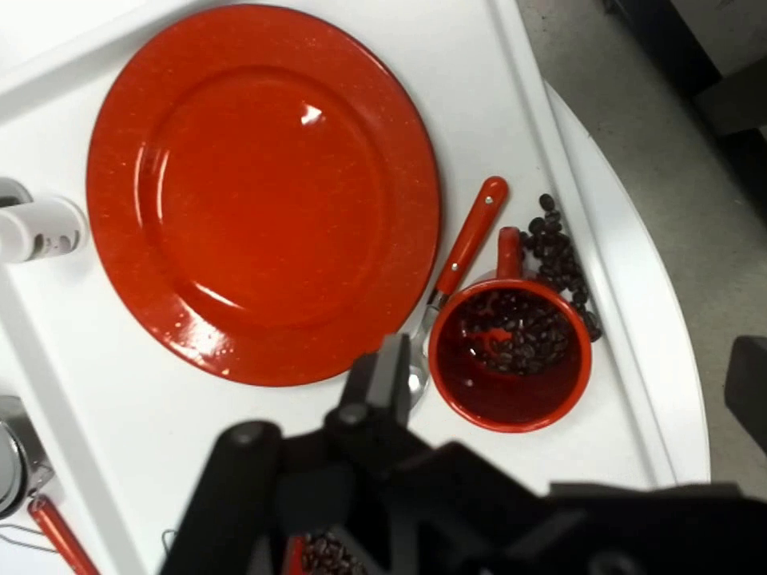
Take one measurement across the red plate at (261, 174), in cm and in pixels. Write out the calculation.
True span ~ 25.3 cm
Edge pixels: (88, 195), (439, 195)
Span in pixels = 439 - 88 = 351 px
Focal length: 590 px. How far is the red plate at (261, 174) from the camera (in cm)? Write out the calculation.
Distance = focal length * true span / span in pixels = 590 * 25.3 / 351 = 42.5 cm
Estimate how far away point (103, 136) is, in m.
0.409
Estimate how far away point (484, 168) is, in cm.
39.5
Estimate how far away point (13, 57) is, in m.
0.433
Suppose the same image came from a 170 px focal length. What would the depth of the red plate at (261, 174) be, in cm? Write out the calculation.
Distance = focal length * true span / span in pixels = 170 * 25.3 / 351 = 12.3 cm
